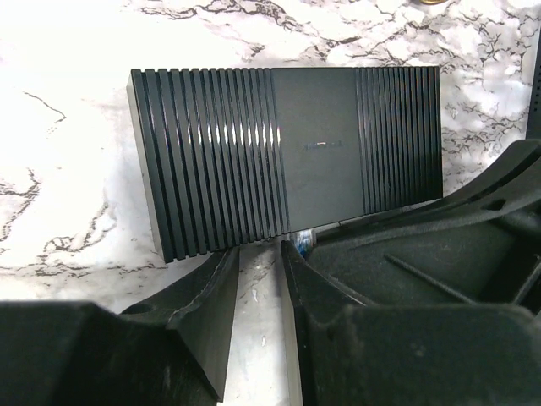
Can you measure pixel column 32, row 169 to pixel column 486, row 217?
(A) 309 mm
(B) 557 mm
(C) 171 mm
(C)
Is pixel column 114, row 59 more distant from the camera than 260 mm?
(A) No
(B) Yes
(A)
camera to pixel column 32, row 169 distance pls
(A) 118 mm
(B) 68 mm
(A)
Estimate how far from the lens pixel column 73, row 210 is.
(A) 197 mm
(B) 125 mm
(B)
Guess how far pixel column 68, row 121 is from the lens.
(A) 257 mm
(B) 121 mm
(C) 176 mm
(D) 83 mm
(B)
